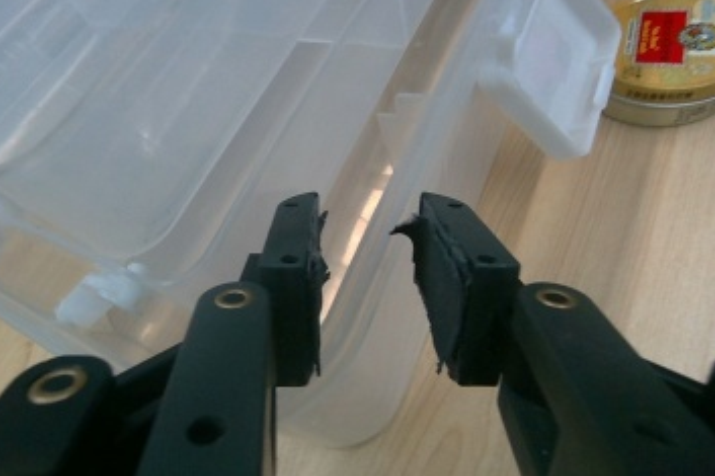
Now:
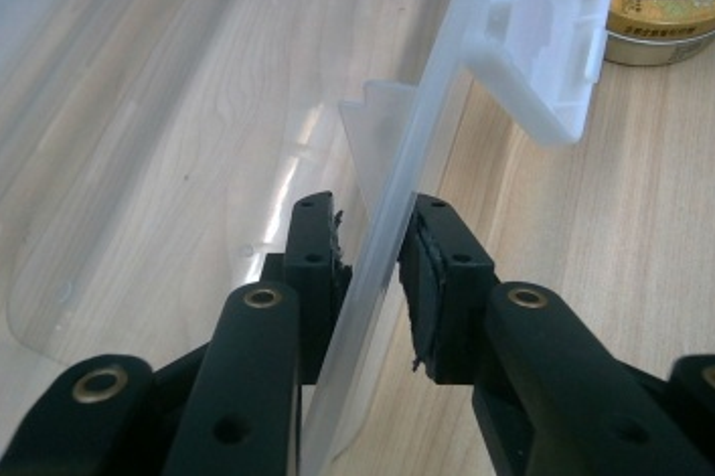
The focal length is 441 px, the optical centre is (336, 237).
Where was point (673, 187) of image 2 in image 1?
[667, 236]
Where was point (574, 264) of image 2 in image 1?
hidden
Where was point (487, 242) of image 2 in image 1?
hidden
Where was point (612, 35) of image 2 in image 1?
[616, 98]
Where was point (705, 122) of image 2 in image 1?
[708, 179]
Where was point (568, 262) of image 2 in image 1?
hidden
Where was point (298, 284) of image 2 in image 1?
on the gripper
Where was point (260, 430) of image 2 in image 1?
on the gripper
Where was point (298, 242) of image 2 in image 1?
on the gripper
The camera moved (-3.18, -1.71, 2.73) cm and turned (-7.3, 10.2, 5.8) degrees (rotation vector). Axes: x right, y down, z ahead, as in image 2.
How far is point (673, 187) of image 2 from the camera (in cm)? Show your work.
Match in image 1: (667, 236)
Lens distortion: small
With the camera's turn undone = (667, 236) rotated by (7.3, -10.2, -5.8) degrees = (557, 156)
Disparity in x = 557 - 673 = -116 px
Pixels from centre = 557 - 336 = 221 px
Depth = (focal length * move right - pixels from centre * move ahead) / disparity = (441 * (-3.18) - 221 * 2.73) / (-116) = (-1402.38 - 603.33) / (-116) = -2005.71 / (-116) = 17.3 cm
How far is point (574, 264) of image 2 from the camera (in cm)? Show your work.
Match in image 1: hidden, so can't triangulate
Depth by eye ≈ 16.8 cm
